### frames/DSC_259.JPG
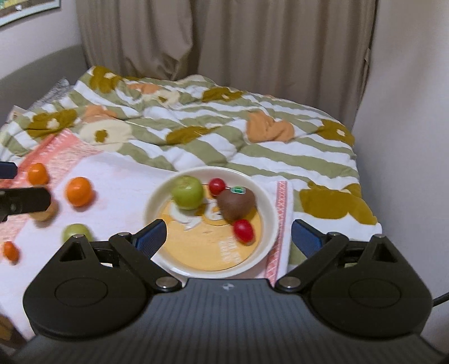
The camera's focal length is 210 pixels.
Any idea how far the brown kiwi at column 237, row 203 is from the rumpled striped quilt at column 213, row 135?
Around 501 millimeters.

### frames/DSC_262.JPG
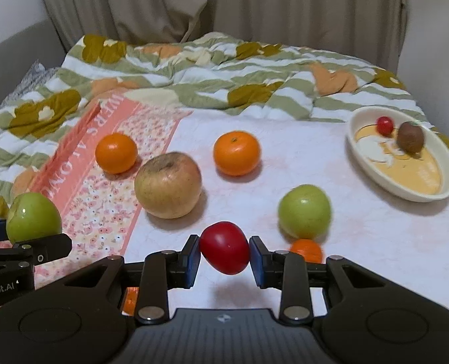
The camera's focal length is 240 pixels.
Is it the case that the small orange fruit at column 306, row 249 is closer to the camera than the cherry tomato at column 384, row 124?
Yes.

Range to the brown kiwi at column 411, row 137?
Around 297 millimeters.

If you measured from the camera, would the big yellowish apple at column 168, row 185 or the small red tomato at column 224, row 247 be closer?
The small red tomato.

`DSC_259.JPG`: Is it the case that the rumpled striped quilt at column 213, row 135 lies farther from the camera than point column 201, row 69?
No.

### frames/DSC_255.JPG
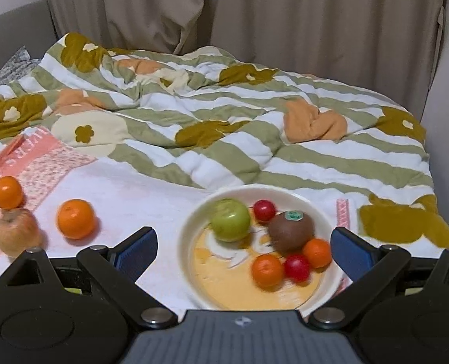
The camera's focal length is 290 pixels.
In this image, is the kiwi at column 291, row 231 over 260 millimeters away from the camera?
Yes.

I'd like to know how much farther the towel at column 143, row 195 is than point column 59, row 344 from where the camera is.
Around 395 millimeters.

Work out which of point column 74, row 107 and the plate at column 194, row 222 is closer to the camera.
The plate at column 194, row 222.

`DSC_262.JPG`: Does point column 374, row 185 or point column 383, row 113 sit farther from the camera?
Point column 383, row 113.

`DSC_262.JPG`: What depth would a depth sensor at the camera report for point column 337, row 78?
Around 828 millimeters.

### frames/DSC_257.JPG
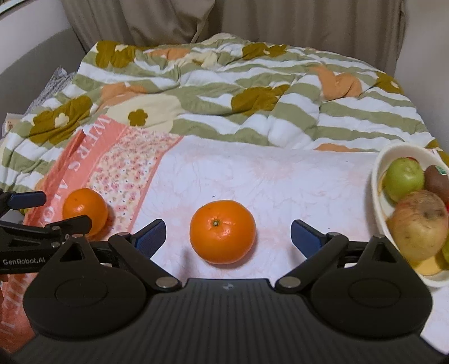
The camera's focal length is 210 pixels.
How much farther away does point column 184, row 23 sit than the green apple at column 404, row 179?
Around 811 millimeters.

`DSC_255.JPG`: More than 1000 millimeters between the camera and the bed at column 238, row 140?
No.

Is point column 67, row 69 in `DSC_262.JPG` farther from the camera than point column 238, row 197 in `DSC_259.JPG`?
Yes.

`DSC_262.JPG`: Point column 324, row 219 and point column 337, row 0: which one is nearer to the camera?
Point column 324, row 219.

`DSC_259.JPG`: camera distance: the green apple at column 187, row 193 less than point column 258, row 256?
No.

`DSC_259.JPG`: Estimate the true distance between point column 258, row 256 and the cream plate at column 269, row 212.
Around 80 millimeters.

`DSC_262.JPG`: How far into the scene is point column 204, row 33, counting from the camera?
Around 1246 millimeters.

